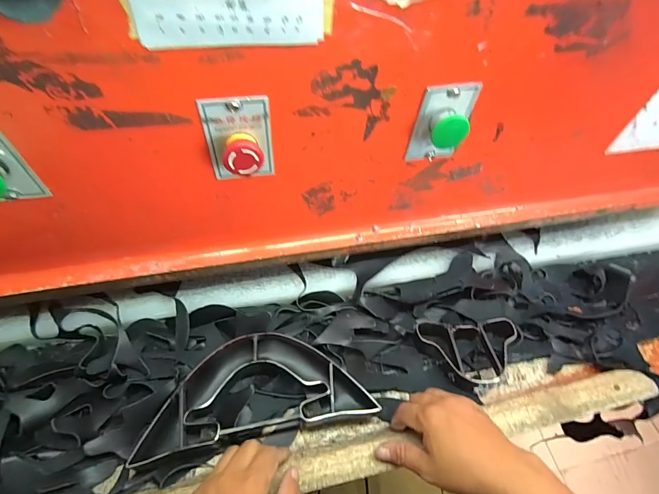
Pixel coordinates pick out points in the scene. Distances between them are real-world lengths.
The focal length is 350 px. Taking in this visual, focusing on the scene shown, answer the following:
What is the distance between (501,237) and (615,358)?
0.227m

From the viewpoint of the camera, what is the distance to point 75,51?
0.245 meters

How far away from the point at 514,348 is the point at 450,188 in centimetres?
23.7

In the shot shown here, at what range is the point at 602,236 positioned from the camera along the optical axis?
0.612 meters

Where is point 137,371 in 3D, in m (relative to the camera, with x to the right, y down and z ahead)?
(-0.241, 0.157, 0.438)

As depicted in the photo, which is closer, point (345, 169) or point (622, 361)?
point (345, 169)

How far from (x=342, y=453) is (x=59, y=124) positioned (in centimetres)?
41.0

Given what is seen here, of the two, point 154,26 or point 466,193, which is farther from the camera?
point 466,193

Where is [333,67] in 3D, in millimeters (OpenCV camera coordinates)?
(4, -154, 299)

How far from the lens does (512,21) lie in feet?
0.991

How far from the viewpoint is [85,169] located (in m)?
0.335

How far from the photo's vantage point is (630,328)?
0.512 meters

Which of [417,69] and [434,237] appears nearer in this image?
[417,69]

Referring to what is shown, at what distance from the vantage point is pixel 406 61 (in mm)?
310

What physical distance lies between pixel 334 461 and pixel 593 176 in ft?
1.753

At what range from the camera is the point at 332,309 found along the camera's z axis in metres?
0.486

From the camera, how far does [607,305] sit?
1.762 ft

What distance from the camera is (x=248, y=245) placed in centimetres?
46.3

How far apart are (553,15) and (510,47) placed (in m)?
0.038

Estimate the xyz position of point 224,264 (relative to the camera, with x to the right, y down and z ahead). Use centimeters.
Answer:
(-13.8, 2.3, 45.9)

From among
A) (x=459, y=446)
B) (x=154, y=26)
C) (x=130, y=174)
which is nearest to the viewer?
(x=154, y=26)

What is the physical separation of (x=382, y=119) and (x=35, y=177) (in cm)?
33.3

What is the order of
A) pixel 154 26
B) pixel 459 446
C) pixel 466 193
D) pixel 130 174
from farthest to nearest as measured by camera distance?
pixel 466 193 → pixel 130 174 → pixel 459 446 → pixel 154 26
